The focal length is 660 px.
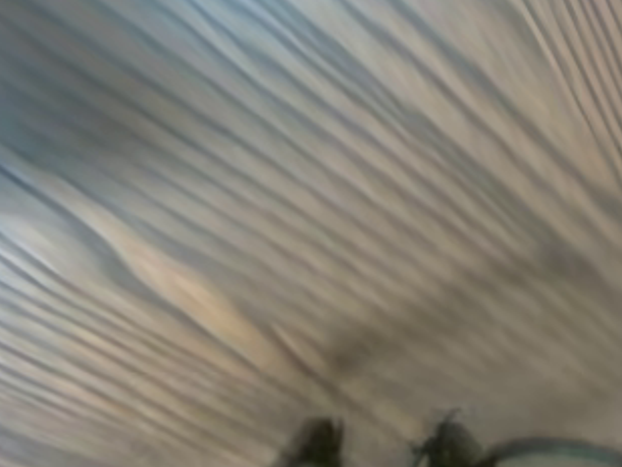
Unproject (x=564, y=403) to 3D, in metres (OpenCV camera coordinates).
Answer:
(0.124, 0.083, 0.307)

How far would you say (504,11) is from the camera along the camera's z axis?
0.179 m

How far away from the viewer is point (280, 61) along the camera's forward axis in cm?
16.7

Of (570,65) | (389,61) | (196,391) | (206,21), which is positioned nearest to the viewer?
(206,21)

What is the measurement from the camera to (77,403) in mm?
208

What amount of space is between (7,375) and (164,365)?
0.043 meters

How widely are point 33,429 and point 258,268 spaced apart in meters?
0.083

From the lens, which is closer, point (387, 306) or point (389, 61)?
point (389, 61)

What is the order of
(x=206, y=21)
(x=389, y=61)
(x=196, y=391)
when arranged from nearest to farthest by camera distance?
(x=206, y=21), (x=389, y=61), (x=196, y=391)

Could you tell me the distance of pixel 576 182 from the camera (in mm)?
226

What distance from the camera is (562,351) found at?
282 millimetres

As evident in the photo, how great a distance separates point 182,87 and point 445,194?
3.57 inches

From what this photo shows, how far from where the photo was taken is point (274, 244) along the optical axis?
199 mm

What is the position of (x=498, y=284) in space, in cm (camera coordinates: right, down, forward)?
(7.1, 1.9, 24.2)

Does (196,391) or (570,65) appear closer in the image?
(570,65)

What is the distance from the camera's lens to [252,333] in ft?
0.706

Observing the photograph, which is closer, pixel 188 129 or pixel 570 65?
pixel 188 129

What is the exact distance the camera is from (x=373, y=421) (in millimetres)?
263

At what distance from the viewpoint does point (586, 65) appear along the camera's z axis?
199mm

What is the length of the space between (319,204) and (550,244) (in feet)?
0.327

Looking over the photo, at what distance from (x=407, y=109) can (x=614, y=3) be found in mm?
74

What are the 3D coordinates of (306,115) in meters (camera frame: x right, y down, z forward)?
(0.000, -0.032, 0.178)

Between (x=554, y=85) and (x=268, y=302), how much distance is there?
11.4 centimetres
